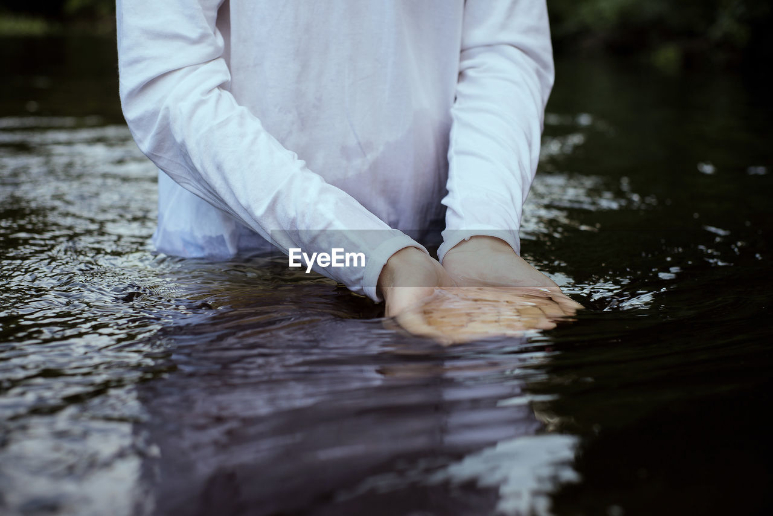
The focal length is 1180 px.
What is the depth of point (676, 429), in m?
0.993
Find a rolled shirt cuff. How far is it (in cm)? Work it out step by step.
Location: (475, 232)
Opposite edges: (443, 240), (517, 235)
Apparent size = √((517 − 443)² + (240 − 235)²) = 74 px
Physical size ≈ 8.5 cm
Distance = focal length × physical size / apparent size = 1180 × 8.5 / 74 = 135.5 cm
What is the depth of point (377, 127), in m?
1.445
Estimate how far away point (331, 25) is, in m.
1.408
